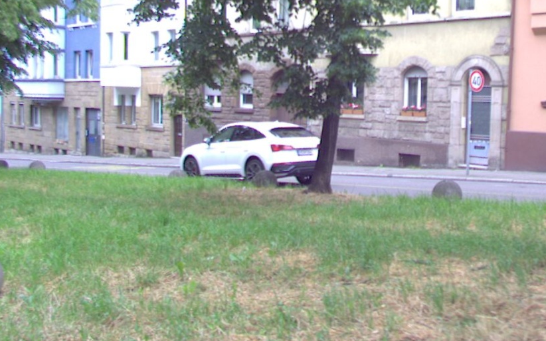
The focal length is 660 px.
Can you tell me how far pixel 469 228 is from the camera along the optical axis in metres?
6.49

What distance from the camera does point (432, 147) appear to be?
21.3 metres

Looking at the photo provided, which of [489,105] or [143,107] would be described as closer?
[489,105]

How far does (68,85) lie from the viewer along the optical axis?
42871 mm

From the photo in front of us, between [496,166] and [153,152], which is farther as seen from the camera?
[153,152]

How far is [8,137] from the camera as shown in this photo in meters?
50.8

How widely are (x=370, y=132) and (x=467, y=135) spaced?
19.0 ft

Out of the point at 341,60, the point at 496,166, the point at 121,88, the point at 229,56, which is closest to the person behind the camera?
the point at 341,60

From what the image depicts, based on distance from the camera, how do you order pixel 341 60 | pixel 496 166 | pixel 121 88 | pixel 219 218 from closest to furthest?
1. pixel 219 218
2. pixel 341 60
3. pixel 496 166
4. pixel 121 88

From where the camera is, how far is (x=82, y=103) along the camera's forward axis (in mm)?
41472

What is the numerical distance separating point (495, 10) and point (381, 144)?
6.11 metres

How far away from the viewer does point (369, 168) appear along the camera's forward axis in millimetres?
22774

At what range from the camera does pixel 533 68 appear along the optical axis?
18.4 meters

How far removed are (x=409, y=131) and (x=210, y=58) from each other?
12.0 metres

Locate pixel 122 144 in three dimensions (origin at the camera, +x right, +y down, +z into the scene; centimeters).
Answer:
(-805, -140, 3776)

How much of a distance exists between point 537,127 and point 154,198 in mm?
12180

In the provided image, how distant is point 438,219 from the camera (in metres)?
7.55

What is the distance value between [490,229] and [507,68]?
45.9 ft

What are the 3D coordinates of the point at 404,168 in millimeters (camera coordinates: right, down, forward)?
(4476, -66, 22093)

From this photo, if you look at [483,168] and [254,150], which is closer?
[254,150]

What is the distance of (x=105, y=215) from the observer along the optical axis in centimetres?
886

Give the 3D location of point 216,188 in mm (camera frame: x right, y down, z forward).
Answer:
(-1030, 317, 12784)

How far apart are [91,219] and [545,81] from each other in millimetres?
14318
